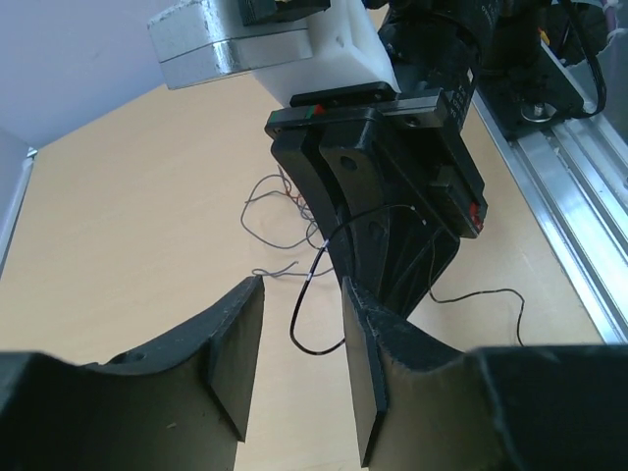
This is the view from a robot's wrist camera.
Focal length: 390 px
Prompt: Depth reading at the point at (150, 303) (mm)? Roughly is fine. Say it as you would aloud.
Response: four hundred forty-one millimetres

Prompt: Depth reading at the point at (22, 427) (mm)? Roughly is fine. Say it as you would aloud.
Response: thirty-three millimetres

Prompt: Depth reading at the point at (144, 102) (mm)? Roughly is fine. Say it as you would aloud.
Response: six hundred forty-five millimetres

Prompt: Depth reading at the point at (210, 262) (mm)? Roughly is fine. Say it as you would aloud.
Response: four hundred thirty-five millimetres

Prompt: Depth reading at the point at (281, 73) (mm)? Roughly is fine. Say it as you would aloud.
Response: one hundred fifty-two millimetres

Prompt: Depth reading at the point at (131, 119) (mm)? Roughly is fine. Say it as you would aloud.
Response: six hundred thirty-seven millimetres

Prompt: What is the Euclidean distance between the point at (210, 262) and the point at (22, 427) (mm)? Roughly is fine. Say it as you would aloud.
Response: four hundred twelve millimetres

